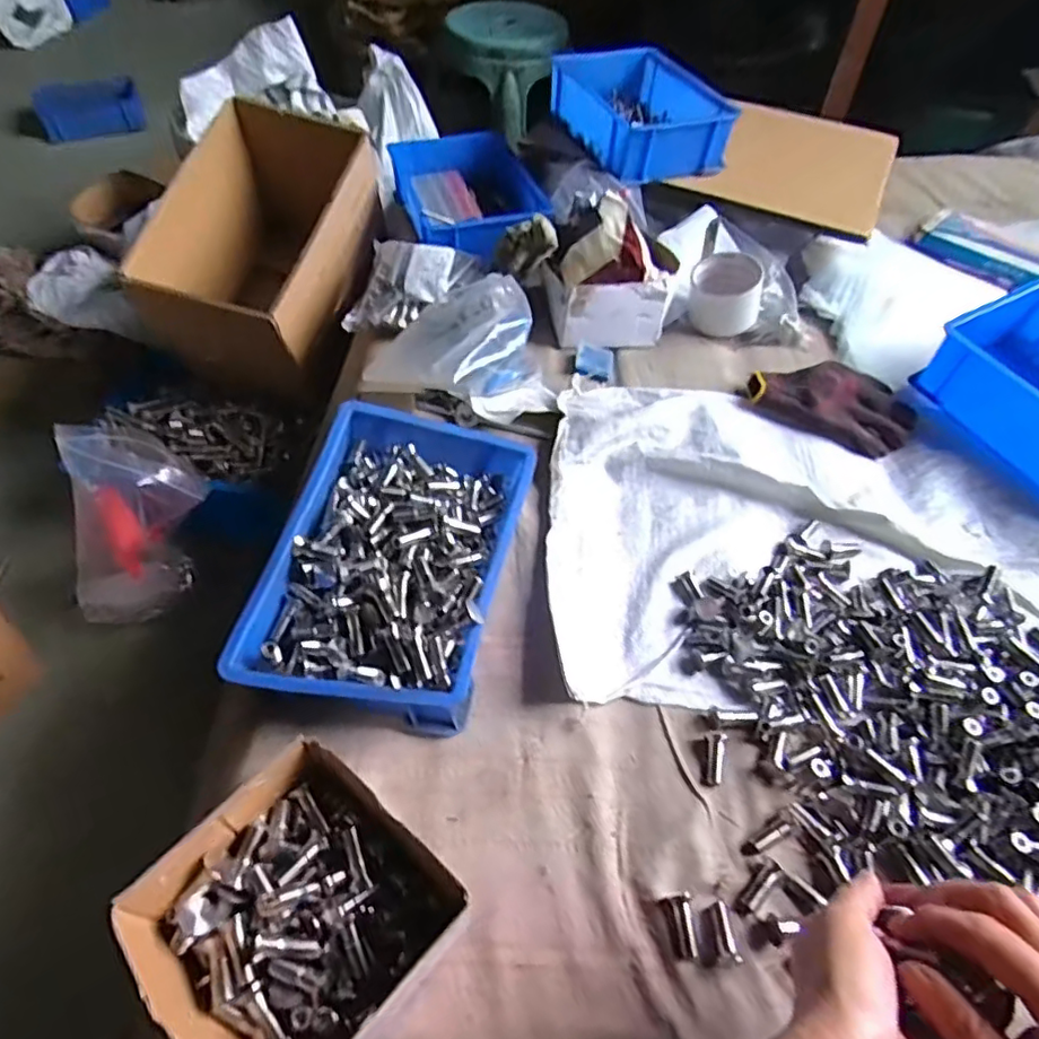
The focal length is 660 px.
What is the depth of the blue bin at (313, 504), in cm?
53.7
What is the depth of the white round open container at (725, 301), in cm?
79.1
